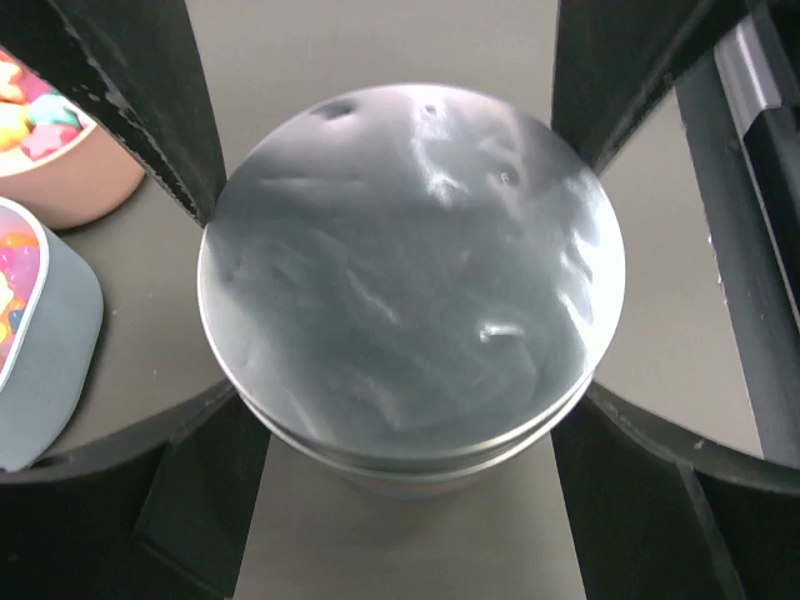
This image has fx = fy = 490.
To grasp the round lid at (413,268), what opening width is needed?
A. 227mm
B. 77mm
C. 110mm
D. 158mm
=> B. 77mm
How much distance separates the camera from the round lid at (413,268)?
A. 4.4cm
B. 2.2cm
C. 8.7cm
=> C. 8.7cm
